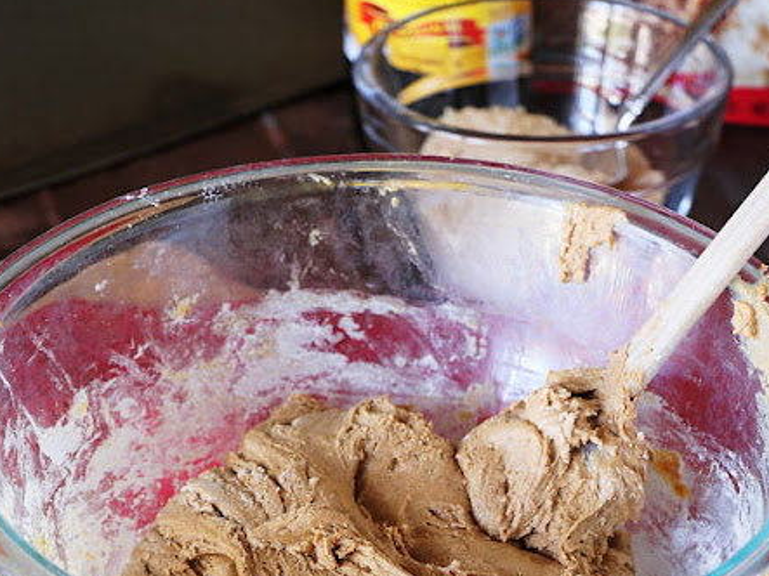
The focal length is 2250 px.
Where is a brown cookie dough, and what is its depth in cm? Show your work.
Pixel: (368, 540)
Endpoints: (150, 535), (629, 556)
Span in the image = √((629 - 150)² + (556 - 535)²) = 479 px
Real span ≈ 12.8 cm
Distance = focal length · real span / span in the image = 2250 · 12.8 / 479 = 60.1 cm
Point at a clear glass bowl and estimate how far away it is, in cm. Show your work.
Pixel: (547, 82)
Endpoints: (353, 68), (721, 110)
Span in the image = √((721 - 353)² + (110 - 68)²) = 370 px
Real span ≈ 13.3 cm
Distance = focal length · real span / span in the image = 2250 · 13.3 / 370 = 80.9 cm
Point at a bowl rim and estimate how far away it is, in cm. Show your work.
Pixel: (634, 132)
Endpoints: (353, 73), (731, 80)
Span in the image = √((731 - 353)² + (80 - 73)²) = 378 px
Real span ≈ 13.0 cm
Distance = focal length · real span / span in the image = 2250 · 13.0 / 378 = 77.4 cm
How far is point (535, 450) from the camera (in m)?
0.61
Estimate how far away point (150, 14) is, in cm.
82.6
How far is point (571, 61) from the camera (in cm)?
82.1
